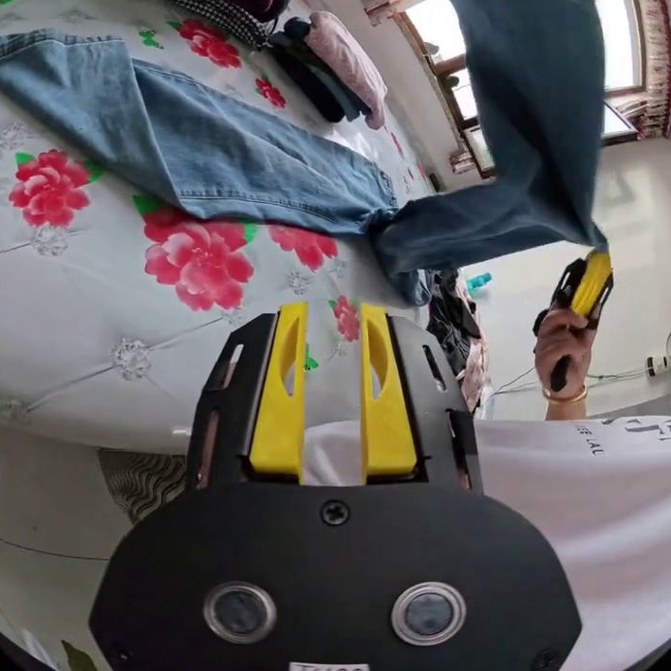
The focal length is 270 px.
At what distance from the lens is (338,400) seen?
1.255 feet

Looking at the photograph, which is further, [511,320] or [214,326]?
[511,320]

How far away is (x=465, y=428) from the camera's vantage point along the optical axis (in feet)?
0.239

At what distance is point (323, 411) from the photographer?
13.94 inches

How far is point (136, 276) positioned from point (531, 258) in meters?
2.238

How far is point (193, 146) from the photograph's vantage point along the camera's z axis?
228 millimetres

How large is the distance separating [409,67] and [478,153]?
0.856m

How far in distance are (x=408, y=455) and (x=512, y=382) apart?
1901mm

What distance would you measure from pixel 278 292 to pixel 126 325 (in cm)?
18.5

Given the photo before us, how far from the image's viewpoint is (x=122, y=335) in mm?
168

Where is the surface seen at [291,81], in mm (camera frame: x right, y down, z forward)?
(-105, -572, 428)

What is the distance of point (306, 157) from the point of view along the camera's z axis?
40.9cm

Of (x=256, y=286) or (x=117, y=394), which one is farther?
(x=256, y=286)

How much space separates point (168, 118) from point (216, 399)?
0.318 metres

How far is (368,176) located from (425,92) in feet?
4.824

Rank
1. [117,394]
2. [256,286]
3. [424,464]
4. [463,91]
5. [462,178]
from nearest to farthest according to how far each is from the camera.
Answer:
1. [424,464]
2. [117,394]
3. [256,286]
4. [463,91]
5. [462,178]

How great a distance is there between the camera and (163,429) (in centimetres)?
18.6

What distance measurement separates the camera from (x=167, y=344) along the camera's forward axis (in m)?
0.199

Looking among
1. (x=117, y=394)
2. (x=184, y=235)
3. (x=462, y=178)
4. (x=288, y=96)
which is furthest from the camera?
(x=462, y=178)

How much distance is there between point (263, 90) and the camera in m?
0.349

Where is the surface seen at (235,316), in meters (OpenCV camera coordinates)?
(-0.103, -0.018, 0.266)

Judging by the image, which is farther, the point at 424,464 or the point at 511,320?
the point at 511,320

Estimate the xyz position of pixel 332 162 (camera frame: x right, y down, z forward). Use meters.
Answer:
(-0.008, -0.371, 0.501)
